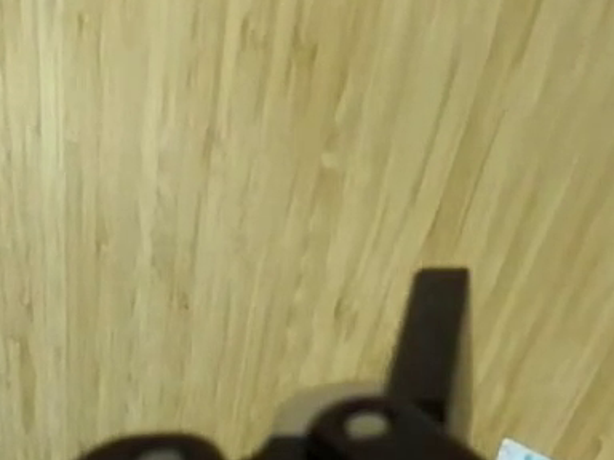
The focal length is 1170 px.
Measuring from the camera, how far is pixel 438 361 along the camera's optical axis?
0.130 m

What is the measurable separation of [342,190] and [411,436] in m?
0.242

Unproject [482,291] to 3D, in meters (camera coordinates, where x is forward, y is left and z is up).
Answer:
(0.348, -0.052, -0.018)

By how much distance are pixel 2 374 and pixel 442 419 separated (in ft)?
1.496

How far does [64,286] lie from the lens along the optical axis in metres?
0.479

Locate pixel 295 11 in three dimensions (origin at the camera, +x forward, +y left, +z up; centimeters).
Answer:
(32.0, 0.3, 5.8)

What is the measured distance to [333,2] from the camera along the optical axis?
12.20 inches

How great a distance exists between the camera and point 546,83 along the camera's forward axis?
0.286 m

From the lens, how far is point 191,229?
16.13 inches

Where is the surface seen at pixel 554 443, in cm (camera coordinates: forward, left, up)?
(37.5, -7.9, -6.9)

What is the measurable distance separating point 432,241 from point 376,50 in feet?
0.212

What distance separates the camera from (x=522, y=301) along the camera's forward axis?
34.1cm

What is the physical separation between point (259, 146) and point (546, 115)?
0.102 meters

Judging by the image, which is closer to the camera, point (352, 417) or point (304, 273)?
point (352, 417)

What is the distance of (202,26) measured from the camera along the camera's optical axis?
1.130ft

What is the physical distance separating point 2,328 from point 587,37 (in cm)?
32.9

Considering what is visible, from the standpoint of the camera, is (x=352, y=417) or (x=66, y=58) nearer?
(x=352, y=417)

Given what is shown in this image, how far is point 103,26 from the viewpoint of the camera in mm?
369

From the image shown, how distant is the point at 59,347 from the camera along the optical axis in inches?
20.17

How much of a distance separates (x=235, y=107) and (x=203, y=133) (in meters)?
0.020
